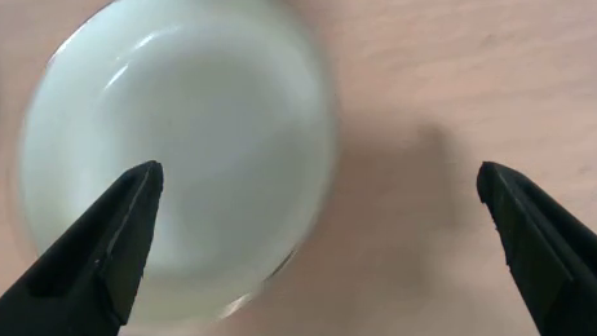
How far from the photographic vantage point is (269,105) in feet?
0.638

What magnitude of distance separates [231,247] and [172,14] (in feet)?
0.399

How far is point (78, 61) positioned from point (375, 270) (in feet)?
0.562

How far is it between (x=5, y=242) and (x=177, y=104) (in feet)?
0.398

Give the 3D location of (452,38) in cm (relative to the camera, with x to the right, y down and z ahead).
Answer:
(6.5, -5.5, 18.0)

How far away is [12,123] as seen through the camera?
0.784ft

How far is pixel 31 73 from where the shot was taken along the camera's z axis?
0.799 ft

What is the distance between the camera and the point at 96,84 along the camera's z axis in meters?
0.211

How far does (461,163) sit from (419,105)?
0.098 feet

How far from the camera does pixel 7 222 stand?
0.224m

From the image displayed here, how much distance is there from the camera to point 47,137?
0.656ft

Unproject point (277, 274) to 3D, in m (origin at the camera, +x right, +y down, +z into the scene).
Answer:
(-0.009, 0.045, 0.176)

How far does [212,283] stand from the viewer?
0.180 metres

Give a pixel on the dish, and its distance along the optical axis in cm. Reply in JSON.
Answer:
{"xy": [178, 145], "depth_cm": 20.3}

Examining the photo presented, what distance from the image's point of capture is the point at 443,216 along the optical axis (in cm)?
16.3
